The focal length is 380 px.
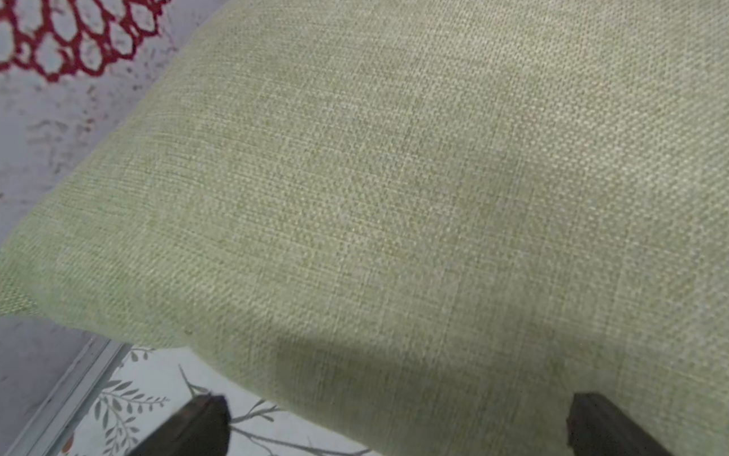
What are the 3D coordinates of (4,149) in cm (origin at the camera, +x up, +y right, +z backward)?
(4.1, -19.3, -22.9)

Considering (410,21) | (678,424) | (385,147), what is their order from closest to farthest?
(678,424) → (385,147) → (410,21)

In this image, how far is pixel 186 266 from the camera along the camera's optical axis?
0.447 ft

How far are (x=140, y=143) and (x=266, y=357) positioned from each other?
96 millimetres

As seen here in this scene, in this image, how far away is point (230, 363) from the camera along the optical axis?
0.13m

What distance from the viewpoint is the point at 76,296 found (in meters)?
0.16

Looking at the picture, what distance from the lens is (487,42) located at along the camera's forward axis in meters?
0.14

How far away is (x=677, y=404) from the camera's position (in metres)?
0.09

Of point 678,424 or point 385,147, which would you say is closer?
point 678,424

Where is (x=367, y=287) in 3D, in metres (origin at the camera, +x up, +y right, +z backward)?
(-0.016, 0.002, -0.115)

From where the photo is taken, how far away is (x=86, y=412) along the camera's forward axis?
0.24 metres

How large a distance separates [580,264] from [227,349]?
111mm

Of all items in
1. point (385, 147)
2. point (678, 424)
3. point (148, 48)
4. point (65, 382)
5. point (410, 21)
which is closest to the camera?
point (678, 424)

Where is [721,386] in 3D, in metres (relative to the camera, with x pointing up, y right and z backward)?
(-0.037, 0.090, -0.087)

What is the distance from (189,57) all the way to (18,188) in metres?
0.14

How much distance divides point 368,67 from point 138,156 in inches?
3.71

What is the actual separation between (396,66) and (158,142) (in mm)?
94

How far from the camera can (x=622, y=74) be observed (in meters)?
0.12

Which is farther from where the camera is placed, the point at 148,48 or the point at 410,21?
the point at 148,48

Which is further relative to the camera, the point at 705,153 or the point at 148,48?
the point at 148,48

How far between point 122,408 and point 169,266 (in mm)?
140

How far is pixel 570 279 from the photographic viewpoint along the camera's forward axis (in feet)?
0.33

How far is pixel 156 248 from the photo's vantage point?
141mm
